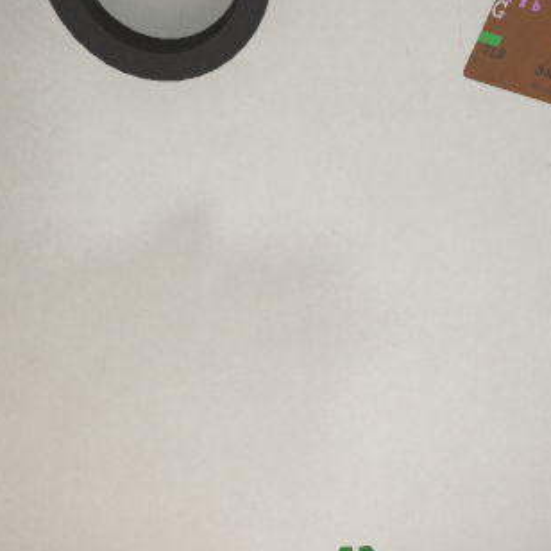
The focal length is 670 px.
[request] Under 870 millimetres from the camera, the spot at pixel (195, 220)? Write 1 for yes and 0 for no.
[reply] 1
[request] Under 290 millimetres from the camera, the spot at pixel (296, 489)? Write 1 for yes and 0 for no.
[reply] 0
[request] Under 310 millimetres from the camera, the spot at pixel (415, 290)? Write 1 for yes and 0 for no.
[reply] 0
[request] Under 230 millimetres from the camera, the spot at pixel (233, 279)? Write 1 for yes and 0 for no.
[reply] 0
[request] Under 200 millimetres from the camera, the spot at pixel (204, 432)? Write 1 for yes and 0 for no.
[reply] 0
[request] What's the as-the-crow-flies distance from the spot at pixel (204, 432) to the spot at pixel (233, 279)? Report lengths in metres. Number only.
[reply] 0.143
